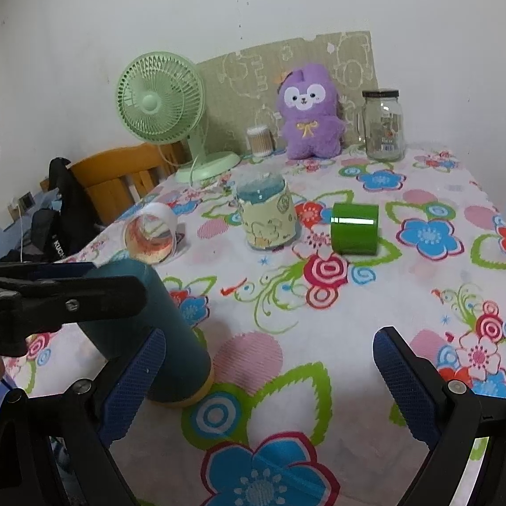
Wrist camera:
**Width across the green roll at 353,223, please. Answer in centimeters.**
roughly 4.7 centimeters

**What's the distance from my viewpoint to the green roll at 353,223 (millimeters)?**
roughly 253 millimeters

